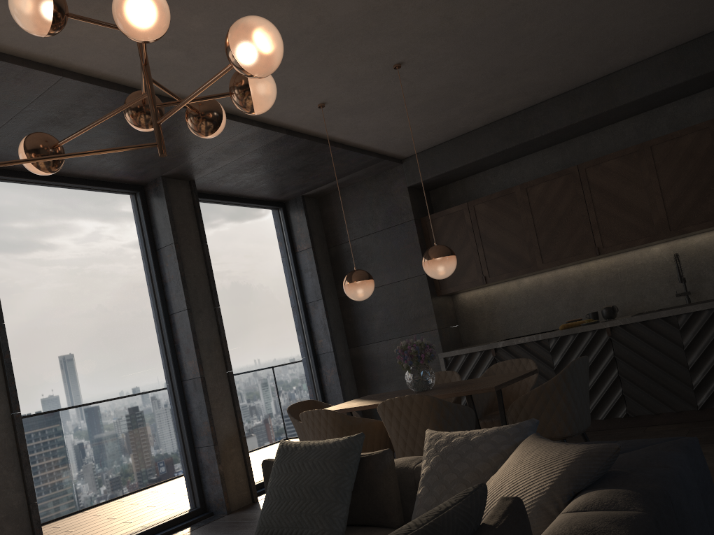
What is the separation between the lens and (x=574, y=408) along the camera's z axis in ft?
11.7

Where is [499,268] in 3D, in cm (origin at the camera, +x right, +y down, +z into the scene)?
(143, 2, 624)

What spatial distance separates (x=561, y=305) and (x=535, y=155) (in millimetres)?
1540

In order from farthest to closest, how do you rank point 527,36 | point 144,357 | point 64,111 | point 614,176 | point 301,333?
1. point 301,333
2. point 614,176
3. point 144,357
4. point 527,36
5. point 64,111

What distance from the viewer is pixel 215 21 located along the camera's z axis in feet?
11.5

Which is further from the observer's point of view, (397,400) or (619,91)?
(619,91)

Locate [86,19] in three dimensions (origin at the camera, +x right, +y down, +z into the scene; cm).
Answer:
(-101, -93, 241)

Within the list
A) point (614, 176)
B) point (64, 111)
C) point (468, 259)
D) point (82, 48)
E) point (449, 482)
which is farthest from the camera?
point (468, 259)

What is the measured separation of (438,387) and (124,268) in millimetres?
2862

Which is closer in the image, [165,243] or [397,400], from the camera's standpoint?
[397,400]

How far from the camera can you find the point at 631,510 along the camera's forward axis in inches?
62.0

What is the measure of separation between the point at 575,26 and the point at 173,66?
275 cm

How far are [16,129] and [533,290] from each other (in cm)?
477

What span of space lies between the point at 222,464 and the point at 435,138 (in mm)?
3716

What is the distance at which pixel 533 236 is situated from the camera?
19.8 feet

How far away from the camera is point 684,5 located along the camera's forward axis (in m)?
4.54

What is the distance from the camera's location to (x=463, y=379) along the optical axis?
20.4 ft

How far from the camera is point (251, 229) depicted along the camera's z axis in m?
6.73

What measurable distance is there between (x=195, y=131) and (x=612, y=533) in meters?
2.44

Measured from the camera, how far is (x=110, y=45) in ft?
11.5

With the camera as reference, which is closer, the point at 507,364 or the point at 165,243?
the point at 507,364

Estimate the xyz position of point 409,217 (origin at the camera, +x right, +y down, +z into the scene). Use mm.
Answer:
(564, -532, 6674)

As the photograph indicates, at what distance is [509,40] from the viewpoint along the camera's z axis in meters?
4.50
